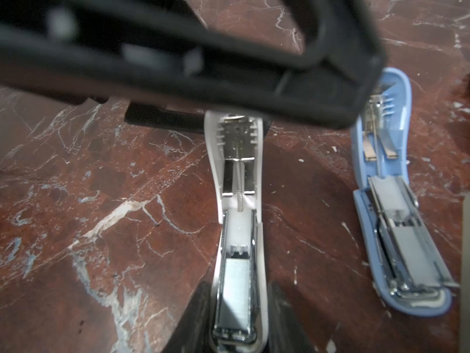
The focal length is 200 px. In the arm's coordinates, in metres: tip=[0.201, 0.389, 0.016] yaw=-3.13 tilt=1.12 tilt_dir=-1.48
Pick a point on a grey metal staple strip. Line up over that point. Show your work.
Grey metal staple strip: at (234, 281)
Where the gripper would land: (233, 291)
Offset right in the picture ≈ 0.002 m
Offset up in the picture ≈ 0.002 m
Picture right, in the arm's axes = (cos(yaw), sin(yaw)) = (cos(-3.13), sin(-3.13)) = (-1.000, -0.012)
Picture up, in the arm's axes = (-sin(yaw), cos(yaw)) = (0.012, -1.000)
Move = offset right × picture right + offset up × picture up = 0.002 × (-1.000, -0.012) + 0.002 × (0.012, -1.000) = (-0.002, -0.002) m
New position = tip + move = (0.201, 0.389) + (-0.002, -0.002) = (0.199, 0.387) m
Length of the move = √((-0.002)² + (-0.002)²) = 0.003 m
Lined up already (within 0.02 m)? 0.003 < 0.02, so yes
